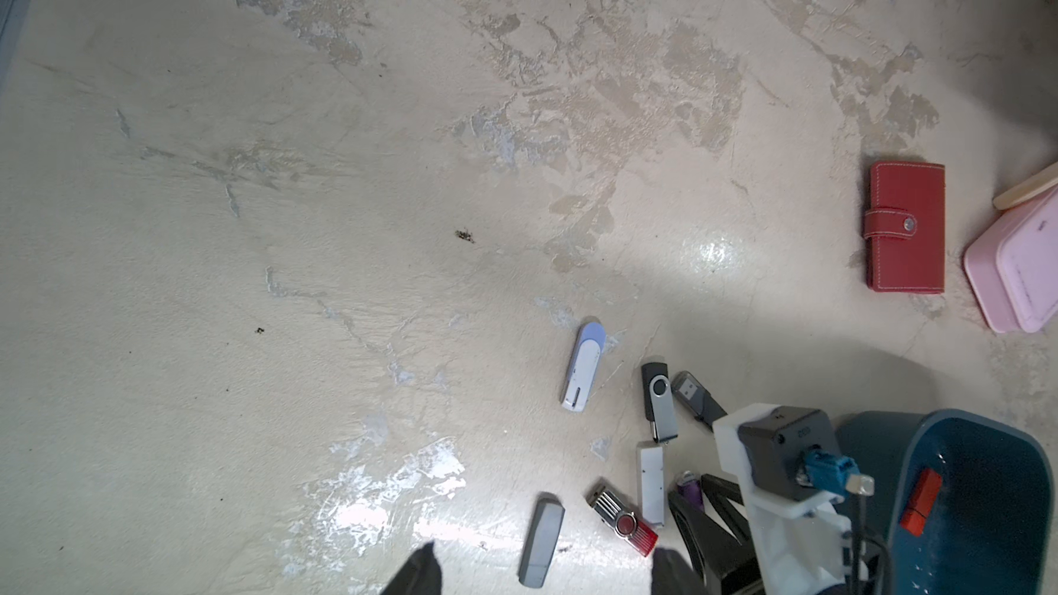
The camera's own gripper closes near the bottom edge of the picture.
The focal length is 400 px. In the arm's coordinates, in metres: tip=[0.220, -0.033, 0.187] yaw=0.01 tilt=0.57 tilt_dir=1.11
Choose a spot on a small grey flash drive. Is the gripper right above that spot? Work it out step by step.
Small grey flash drive: at (549, 510)
Where the gripper would land: (482, 436)
Gap right in the picture ≈ 0.045 m
Gap up in the picture ≈ -0.048 m
Picture right, in the arm's axes = (cos(yaw), sin(yaw)) = (cos(0.01), sin(0.01)) = (1.000, 0.010)
Picture up, in the arm's axes = (-sin(yaw), cos(yaw)) = (-0.010, 1.000)
Move = gap right · picture right + gap up · picture up = 0.045 · (1.000, 0.010) + (-0.048) · (-0.010, 1.000) = (0.045, -0.048) m
Target = tip + move = (0.220, -0.033) + (0.045, -0.048) = (0.265, -0.081) m
Distance to move = √(0.045² + (-0.048)²) = 0.066 m
Lined up (within 0.02 m)? 0.066 ≥ 0.02, so no
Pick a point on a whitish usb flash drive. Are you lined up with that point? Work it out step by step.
Whitish usb flash drive: at (593, 338)
Where the gripper would land: (482, 436)
Gap right in the picture ≈ 0.076 m
Gap up in the picture ≈ 0.062 m
Picture right, in the arm's axes = (cos(yaw), sin(yaw)) = (cos(0.01), sin(0.01)) = (1.000, 0.010)
Picture up, in the arm's axes = (-sin(yaw), cos(yaw)) = (-0.010, 1.000)
Move = gap right · picture right + gap up · picture up = 0.076 · (1.000, 0.010) + 0.062 · (-0.010, 1.000) = (0.075, 0.063) m
Target = tip + move = (0.220, -0.033) + (0.075, 0.063) = (0.295, 0.030) m
Distance to move = √(0.075² + 0.063²) = 0.098 m
Lined up (within 0.02 m)? 0.098 ≥ 0.02, so no
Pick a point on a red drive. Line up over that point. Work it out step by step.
Red drive: at (919, 503)
Where the gripper would land: (482, 436)
Gap right in the picture ≈ 0.388 m
Gap up in the picture ≈ -0.074 m
Picture right, in the arm's axes = (cos(yaw), sin(yaw)) = (cos(0.01), sin(0.01)) = (1.000, 0.010)
Picture up, in the arm's axes = (-sin(yaw), cos(yaw)) = (-0.010, 1.000)
Move = gap right · picture right + gap up · picture up = 0.388 · (1.000, 0.010) + (-0.074) · (-0.010, 1.000) = (0.389, -0.070) m
Target = tip + move = (0.220, -0.033) + (0.389, -0.070) = (0.609, -0.103) m
Distance to move = √(0.389² + (-0.070)²) = 0.395 m
Lined up already (within 0.02 m)? 0.395 ≥ 0.02, so no
